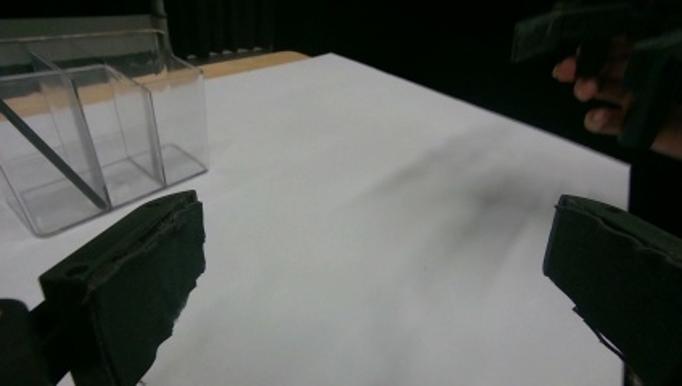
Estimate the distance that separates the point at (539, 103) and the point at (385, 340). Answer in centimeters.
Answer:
106.2 cm
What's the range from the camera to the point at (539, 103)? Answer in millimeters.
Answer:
1030 mm
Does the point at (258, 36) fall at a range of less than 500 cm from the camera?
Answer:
yes
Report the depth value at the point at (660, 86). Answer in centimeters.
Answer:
17.9 cm
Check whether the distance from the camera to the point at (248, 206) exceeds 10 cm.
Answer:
yes
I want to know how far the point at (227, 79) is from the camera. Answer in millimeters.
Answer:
476 mm
